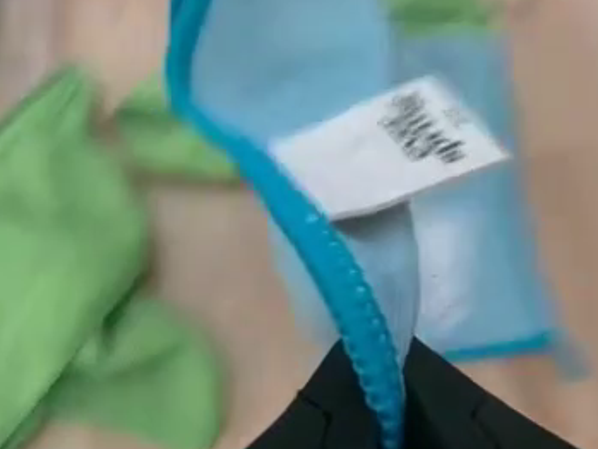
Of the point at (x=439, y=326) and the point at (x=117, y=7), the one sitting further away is the point at (x=117, y=7).
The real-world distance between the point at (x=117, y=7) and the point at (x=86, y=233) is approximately 0.21 metres.
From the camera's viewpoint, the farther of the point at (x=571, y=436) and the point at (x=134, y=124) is the point at (x=134, y=124).
